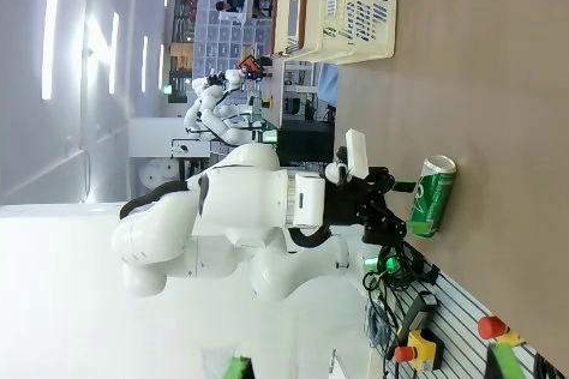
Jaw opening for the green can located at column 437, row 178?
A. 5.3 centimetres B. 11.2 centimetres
A
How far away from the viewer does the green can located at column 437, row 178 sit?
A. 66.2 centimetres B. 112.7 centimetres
A
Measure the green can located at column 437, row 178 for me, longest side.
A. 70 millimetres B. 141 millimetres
B
